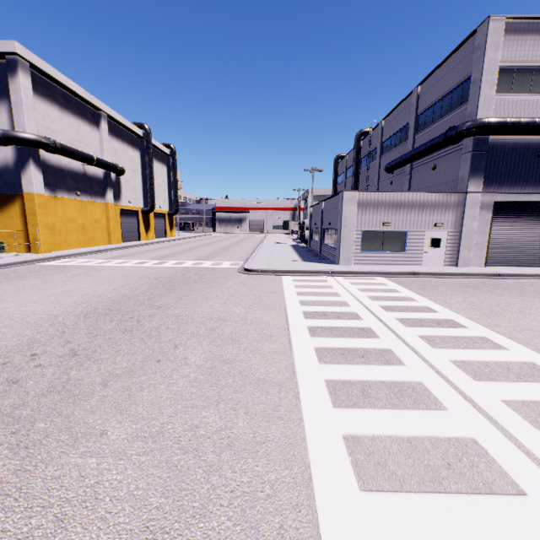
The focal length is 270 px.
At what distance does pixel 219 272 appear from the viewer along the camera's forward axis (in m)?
16.5

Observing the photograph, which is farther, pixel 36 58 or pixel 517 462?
pixel 36 58

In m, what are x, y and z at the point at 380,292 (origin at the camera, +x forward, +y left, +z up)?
(12.20, -5.01, -1.01)

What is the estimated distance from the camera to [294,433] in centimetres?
388

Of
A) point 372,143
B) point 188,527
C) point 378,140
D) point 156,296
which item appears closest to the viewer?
point 188,527

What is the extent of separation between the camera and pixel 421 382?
17.0 ft

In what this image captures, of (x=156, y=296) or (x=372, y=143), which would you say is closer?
(x=156, y=296)

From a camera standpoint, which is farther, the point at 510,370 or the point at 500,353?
the point at 500,353

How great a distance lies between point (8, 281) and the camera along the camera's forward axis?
13.4 metres

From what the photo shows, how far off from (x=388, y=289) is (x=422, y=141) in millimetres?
17734

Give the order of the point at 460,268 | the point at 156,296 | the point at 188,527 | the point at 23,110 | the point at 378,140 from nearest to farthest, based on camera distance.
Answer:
the point at 188,527, the point at 156,296, the point at 460,268, the point at 23,110, the point at 378,140

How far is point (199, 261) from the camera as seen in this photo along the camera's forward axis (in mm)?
21094

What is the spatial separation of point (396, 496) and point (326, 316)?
234 inches

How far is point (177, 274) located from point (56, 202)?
59.3 ft

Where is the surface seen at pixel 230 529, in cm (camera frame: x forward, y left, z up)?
(264, 38, -254)

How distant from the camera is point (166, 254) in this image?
25953mm

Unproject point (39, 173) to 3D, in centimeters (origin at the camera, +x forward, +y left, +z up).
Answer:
(2238, 1912, 801)

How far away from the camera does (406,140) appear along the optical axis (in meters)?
26.2

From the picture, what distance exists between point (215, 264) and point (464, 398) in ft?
56.1

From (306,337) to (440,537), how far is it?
467 cm

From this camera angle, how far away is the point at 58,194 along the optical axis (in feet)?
82.2

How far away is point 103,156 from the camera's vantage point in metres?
31.0

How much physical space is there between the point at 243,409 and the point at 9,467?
2.94 meters
